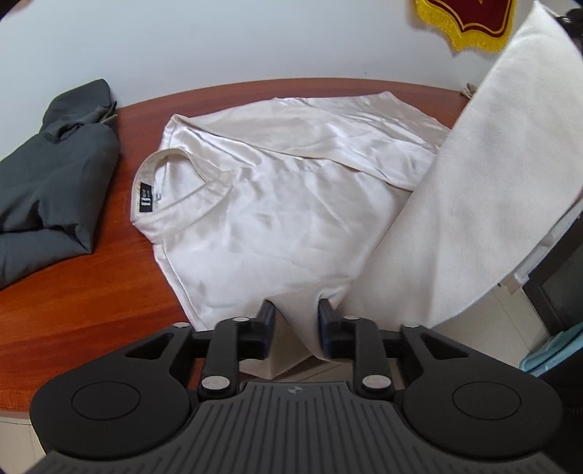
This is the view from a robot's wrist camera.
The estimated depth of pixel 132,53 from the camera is 462 mm.
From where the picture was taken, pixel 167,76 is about 547 mm away.
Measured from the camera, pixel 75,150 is 280 mm away.
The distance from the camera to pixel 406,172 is 385 mm.
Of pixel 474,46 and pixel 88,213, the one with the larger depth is pixel 474,46.
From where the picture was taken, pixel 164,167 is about 364 mm away.
